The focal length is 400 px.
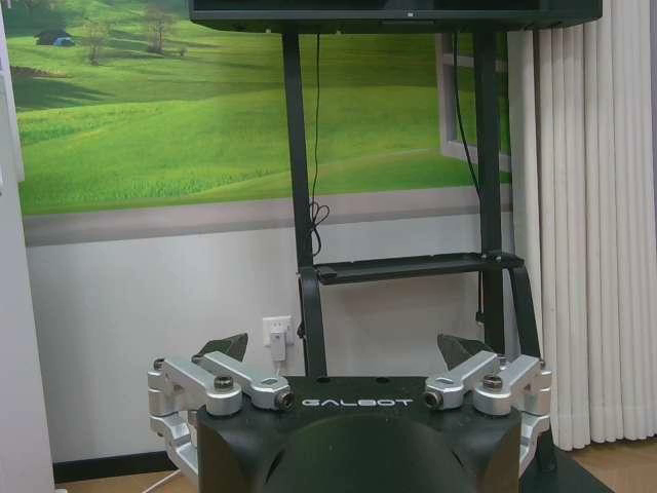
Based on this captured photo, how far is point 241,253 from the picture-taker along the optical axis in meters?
1.155

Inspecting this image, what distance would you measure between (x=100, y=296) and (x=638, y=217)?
4.968ft

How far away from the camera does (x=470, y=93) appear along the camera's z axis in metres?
1.170

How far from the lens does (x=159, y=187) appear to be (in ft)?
3.666

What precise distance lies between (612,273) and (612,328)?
154 mm

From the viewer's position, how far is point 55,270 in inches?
43.72

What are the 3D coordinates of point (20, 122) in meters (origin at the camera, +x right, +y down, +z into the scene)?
(-0.814, -0.343, 1.071)

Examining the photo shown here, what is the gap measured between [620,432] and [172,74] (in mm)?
1612

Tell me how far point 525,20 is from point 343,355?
0.998 m

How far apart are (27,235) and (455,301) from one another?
123.8cm

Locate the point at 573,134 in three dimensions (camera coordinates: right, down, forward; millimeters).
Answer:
(670, -312, 1067)

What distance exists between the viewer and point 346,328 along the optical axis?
120.4 centimetres

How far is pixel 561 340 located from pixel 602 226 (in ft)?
1.093

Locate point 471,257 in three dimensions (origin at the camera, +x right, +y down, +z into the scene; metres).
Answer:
(0.410, 0.020, 1.108)

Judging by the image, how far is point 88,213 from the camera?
110.6cm

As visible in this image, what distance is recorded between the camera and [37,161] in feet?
3.546

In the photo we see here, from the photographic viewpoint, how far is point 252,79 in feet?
3.657

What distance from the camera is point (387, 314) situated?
1.212 metres
